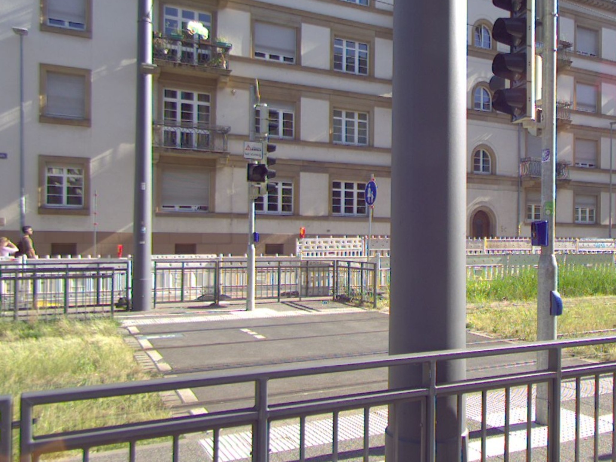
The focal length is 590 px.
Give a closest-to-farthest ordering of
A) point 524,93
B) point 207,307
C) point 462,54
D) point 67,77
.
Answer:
point 462,54 → point 524,93 → point 207,307 → point 67,77

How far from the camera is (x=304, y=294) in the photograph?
15.0 meters

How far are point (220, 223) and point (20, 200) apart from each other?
22.8 feet

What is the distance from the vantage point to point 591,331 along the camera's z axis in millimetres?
8830

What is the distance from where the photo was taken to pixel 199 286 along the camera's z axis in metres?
15.5

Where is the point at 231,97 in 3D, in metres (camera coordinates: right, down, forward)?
(-3.06, -5.32, 25.24)

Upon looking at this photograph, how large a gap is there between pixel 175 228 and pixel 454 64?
74.8 feet

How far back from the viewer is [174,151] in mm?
24380

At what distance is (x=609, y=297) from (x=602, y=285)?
3054 mm

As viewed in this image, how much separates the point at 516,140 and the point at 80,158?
2084 centimetres

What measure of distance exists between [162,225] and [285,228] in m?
5.01

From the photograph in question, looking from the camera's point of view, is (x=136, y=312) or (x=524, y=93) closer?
(x=524, y=93)

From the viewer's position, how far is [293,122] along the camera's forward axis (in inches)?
1033

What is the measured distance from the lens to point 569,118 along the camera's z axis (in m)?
32.0

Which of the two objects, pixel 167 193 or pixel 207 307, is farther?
pixel 167 193

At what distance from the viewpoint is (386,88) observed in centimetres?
258

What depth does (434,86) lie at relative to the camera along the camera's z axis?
96.3 inches

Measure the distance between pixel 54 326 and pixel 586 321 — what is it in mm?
8792

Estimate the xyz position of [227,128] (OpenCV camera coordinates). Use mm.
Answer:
(-3243, -4082, 25167)

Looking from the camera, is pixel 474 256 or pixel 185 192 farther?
pixel 185 192

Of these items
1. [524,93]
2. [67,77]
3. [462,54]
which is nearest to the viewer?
[462,54]

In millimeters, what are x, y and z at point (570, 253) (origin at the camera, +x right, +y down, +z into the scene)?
(8279, 685, 17563)

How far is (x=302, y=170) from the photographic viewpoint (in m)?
26.3
